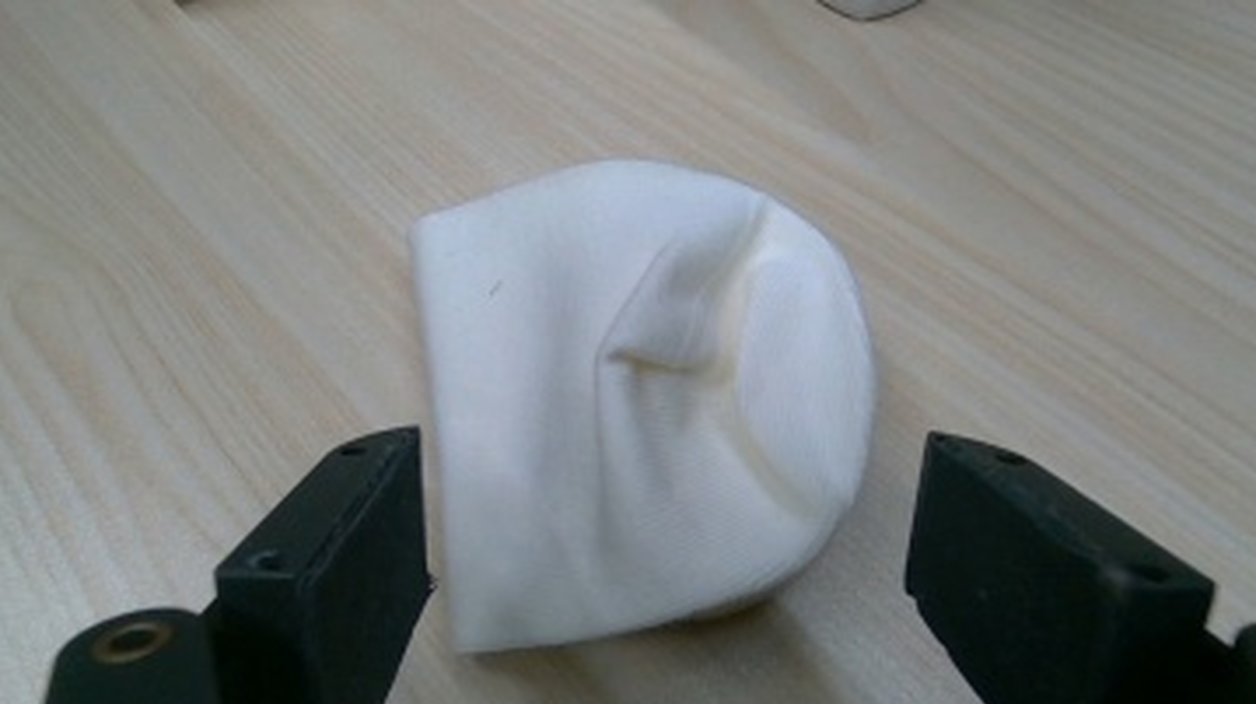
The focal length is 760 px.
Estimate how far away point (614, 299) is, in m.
0.122
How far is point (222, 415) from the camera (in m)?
0.145
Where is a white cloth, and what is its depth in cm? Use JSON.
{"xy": [641, 309], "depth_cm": 11.9}
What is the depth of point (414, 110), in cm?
18.5
